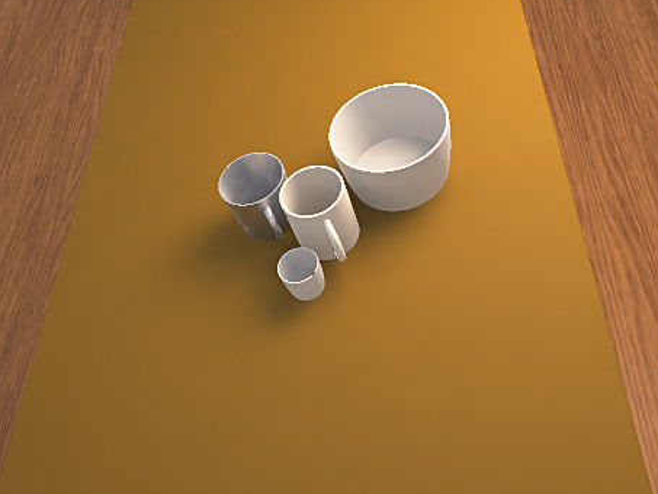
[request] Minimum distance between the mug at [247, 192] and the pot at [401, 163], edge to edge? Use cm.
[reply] 6.6
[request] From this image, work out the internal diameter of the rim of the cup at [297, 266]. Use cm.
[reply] 4.8
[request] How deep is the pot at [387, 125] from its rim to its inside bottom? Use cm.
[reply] 8.7
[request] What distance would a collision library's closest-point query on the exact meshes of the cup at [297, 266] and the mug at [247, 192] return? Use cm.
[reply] 3.4
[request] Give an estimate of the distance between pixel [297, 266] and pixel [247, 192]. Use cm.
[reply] 14.6
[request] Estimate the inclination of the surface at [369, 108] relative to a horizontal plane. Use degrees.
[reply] 86
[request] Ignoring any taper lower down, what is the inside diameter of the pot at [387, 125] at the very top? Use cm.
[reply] 14.5
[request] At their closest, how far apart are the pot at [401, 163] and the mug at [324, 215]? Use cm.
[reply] 1.5
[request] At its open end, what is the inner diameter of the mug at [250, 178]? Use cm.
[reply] 8.5
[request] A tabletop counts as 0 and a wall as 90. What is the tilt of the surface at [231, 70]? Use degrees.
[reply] 0
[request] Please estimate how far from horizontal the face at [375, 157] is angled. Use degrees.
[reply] 0
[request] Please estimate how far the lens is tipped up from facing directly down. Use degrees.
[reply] 38
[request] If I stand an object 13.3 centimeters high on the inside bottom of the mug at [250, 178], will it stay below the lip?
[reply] no
